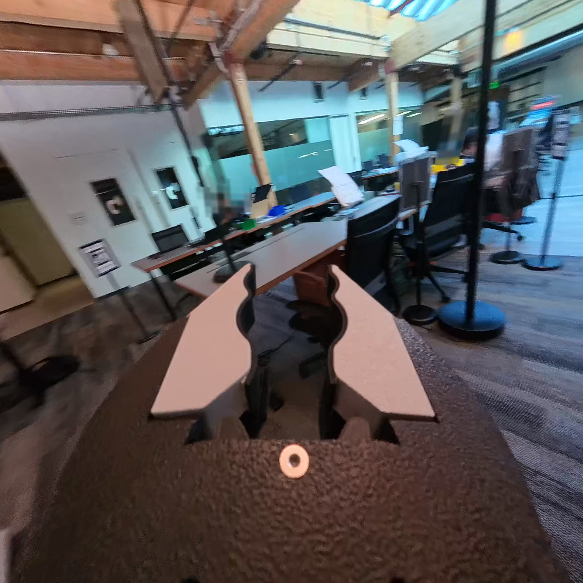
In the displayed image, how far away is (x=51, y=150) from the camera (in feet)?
12.956

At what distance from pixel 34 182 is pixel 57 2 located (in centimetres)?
251.3

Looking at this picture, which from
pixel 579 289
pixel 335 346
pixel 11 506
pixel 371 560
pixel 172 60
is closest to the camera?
pixel 371 560

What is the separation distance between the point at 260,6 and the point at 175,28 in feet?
3.390

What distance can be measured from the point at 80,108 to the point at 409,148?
16.620 ft

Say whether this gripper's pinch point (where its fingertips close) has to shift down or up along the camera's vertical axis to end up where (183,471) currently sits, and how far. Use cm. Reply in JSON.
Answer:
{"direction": "down", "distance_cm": 5.0}

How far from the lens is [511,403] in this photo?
115.5 centimetres

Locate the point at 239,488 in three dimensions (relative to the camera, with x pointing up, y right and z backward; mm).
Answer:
(-37, -10, -46)

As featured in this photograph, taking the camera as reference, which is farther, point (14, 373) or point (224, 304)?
point (14, 373)

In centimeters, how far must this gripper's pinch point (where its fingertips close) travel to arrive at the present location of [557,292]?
246.8

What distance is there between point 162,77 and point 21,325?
577.7 centimetres

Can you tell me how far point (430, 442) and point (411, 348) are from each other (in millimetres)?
30

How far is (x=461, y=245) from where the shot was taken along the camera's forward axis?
78.41 inches

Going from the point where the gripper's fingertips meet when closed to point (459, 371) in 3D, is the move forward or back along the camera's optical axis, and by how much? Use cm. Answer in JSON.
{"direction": "forward", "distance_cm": 122.2}

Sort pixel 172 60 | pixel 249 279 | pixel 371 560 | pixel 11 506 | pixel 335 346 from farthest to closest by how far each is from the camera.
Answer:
pixel 172 60 > pixel 11 506 > pixel 249 279 > pixel 335 346 > pixel 371 560

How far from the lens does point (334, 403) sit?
76 millimetres

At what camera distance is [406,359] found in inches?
3.04

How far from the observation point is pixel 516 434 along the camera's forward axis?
41.03 inches

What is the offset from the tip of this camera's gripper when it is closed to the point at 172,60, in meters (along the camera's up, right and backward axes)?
(3.974, -2.067, -4.078)

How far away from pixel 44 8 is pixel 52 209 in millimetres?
2663

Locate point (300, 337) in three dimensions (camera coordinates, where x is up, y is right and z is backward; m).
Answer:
(-0.386, 0.075, -2.041)

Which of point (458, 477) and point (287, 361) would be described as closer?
point (458, 477)

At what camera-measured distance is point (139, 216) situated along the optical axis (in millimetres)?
4881

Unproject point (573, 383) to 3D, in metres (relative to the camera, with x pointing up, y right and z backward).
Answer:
(-0.439, 1.341, -1.164)

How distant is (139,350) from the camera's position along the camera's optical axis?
2.548 metres

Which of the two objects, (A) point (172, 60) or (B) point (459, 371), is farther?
(A) point (172, 60)

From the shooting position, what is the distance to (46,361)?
2352mm
